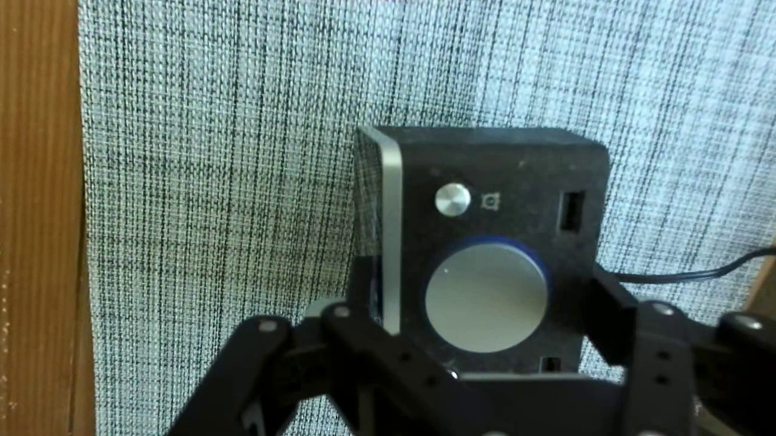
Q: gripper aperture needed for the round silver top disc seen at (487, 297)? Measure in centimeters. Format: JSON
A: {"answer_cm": 3.8}
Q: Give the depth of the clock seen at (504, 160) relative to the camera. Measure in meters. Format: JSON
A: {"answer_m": 0.133}
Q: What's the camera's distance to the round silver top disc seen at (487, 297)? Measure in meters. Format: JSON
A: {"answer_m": 0.143}
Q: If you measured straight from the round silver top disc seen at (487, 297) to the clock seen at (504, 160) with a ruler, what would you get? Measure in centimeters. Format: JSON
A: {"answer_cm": 4.4}
